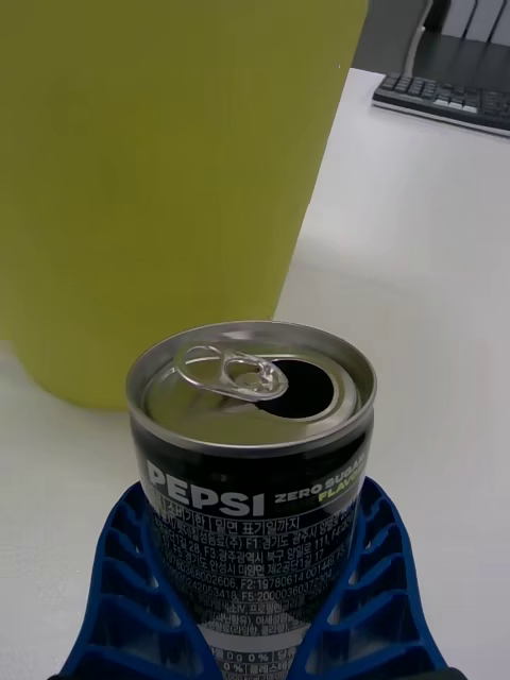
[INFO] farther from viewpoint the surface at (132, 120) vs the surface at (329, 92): The surface at (329, 92).
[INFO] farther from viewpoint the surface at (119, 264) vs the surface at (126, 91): The surface at (119, 264).
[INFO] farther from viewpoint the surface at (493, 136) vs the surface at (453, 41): The surface at (453, 41).
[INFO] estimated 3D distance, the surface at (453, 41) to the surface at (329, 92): 471.8 centimetres.
